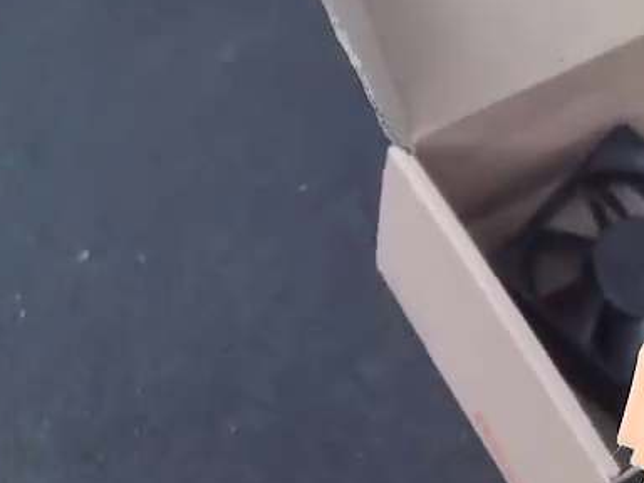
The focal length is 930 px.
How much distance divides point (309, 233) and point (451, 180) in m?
0.07

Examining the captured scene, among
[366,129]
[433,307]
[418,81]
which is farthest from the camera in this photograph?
[366,129]

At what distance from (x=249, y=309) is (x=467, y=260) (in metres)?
0.11

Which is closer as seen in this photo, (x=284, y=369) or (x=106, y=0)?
(x=284, y=369)

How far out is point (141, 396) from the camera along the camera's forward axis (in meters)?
0.34

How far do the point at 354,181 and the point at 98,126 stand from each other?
0.12 metres

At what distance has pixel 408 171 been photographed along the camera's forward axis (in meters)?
0.29

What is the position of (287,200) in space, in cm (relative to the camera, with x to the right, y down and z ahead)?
(-1.4, -1.7, 38.2)

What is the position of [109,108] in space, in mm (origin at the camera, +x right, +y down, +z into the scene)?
(-95, -59, 403)

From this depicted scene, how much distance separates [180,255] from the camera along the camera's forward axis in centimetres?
37.0

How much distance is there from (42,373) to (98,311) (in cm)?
3.4

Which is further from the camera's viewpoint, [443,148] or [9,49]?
[9,49]

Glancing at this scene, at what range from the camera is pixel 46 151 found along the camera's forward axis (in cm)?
39.2

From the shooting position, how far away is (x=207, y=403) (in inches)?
13.45

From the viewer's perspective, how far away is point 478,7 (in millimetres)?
291

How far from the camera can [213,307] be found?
36.0cm

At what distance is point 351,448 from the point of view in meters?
0.33

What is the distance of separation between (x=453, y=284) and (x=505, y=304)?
0.03 m

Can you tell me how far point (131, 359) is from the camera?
34.9cm

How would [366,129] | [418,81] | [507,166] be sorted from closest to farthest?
[418,81], [507,166], [366,129]

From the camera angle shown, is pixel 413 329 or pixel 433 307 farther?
pixel 413 329

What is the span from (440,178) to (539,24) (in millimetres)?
66

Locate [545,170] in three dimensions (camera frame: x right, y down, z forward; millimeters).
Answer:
(93, -29, 372)
